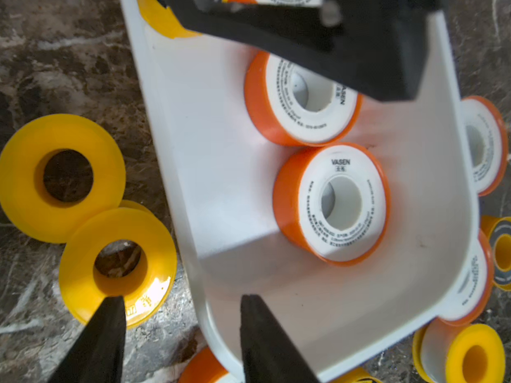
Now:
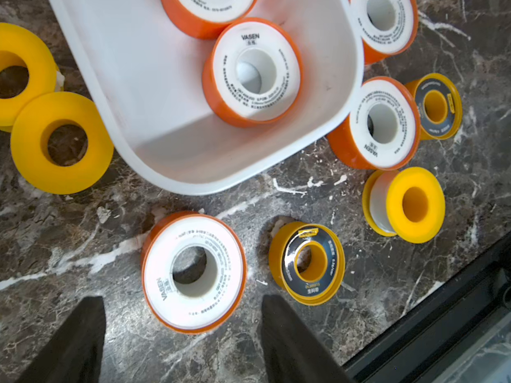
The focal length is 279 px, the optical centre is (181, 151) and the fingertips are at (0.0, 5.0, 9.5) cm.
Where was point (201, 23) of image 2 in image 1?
[292, 140]
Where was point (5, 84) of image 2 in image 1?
[56, 168]
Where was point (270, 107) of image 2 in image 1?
[349, 246]
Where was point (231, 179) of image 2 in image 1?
[324, 373]
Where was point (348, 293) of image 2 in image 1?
out of view
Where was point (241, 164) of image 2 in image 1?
[335, 353]
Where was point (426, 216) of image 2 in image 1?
[483, 379]
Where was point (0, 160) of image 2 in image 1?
[36, 261]
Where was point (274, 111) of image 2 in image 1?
[352, 251]
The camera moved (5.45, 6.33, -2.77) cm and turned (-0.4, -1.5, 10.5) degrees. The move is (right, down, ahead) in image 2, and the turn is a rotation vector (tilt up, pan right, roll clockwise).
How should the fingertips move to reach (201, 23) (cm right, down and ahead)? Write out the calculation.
In image 1: (292, 140)
Lens distortion: small
With the camera's turn undone = (292, 140) rotated by (0.4, 1.5, -10.5) degrees = (296, 117)
Shift in x = 296 - 201 = 95 px
Pixels from centre = 296 - 181 = 115 px
Depth = (focal length × move right - pixels from centre × move ahead) / shift = (279 × 5.45 - 115 × (-2.77)) / 95 = (1520.55 - (-318.55)) / 95 = 1839.1 / 95 = 19.4 cm
Right of the camera ≈ 1.4 cm
Down from the camera ≈ -8.4 cm
Offset = (right, down, depth) - fingertips = (1.4, -8.4, 19.4) - (0.0, 5.0, 9.5) = (1.4, -13.4, 9.9) cm
Would closing now pinch that exact spot? no
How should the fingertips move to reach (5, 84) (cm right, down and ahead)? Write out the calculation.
In image 1: (56, 168)
Lens distortion: small
With the camera's turn undone = (56, 168) rotated by (0.4, 1.5, -10.5) degrees = (70, 187)
Shift in y = 187 - 84 = 103 px
Pixels from centre = 187 - 151 = 36 px
Depth = (focal length × move down - pixels from centre × move ahead) / shift = (279 × 6.33 - 36 × (-2.77)) / 103 = (1766.07 - (-99.72)) / 103 = 1865.79 / 103 = 18.1 cm
Right of the camera ≈ -11.4 cm
Down from the camera ≈ -4.1 cm
Offset = (right, down, depth) - fingertips = (-11.4, -4.1, 18.1) - (0.0, 5.0, 9.5) = (-11.4, -9.1, 8.6) cm
Would closing now pinch that exact spot? no
